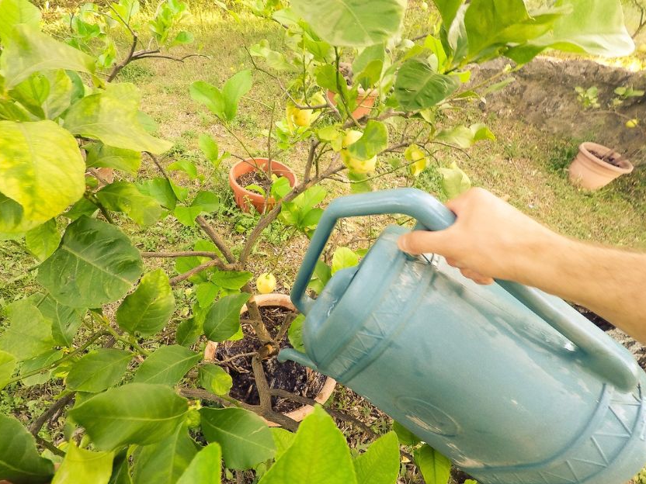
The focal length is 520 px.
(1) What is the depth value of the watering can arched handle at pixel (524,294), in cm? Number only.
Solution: 46.2
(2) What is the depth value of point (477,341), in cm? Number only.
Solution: 48.0
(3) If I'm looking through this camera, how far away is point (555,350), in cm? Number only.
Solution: 49.2
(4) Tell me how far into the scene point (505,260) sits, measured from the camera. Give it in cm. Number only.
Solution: 45.1
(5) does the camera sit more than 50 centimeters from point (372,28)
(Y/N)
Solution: N.
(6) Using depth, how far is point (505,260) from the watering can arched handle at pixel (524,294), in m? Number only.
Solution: 0.038
